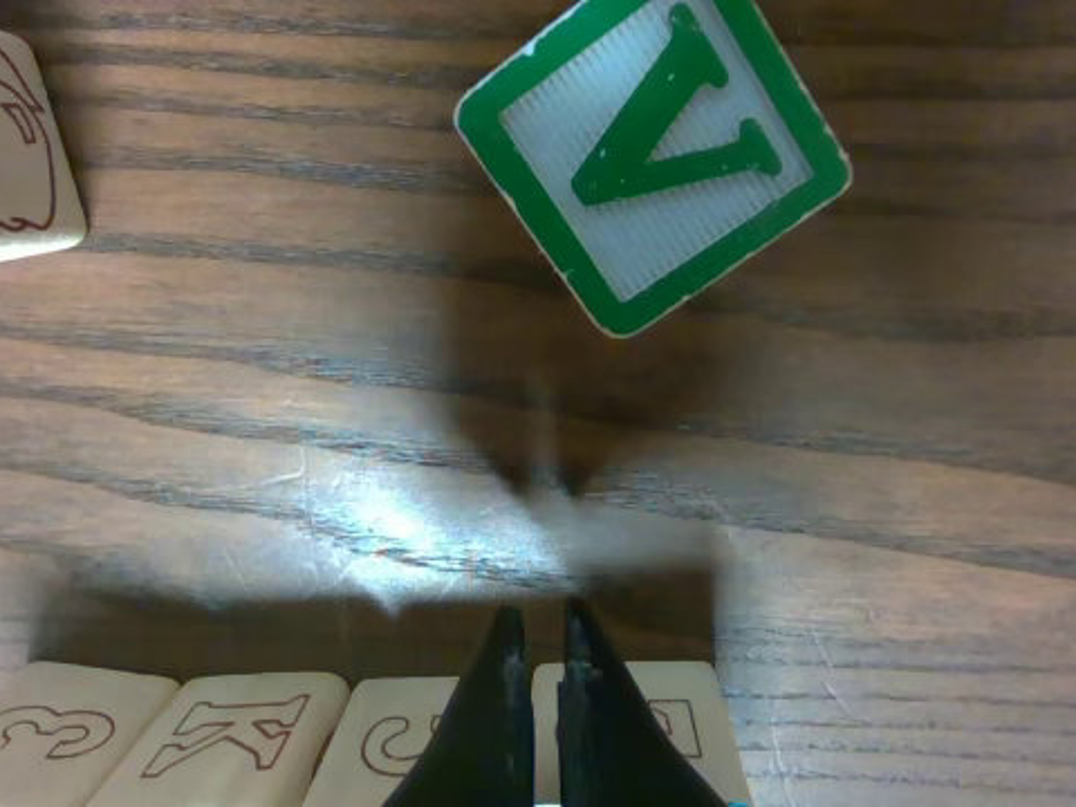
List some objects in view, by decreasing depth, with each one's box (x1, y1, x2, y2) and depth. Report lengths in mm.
1. wooden letter block: [90, 672, 347, 807]; 109 mm
2. green letter block: [455, 0, 850, 336]; 71 mm

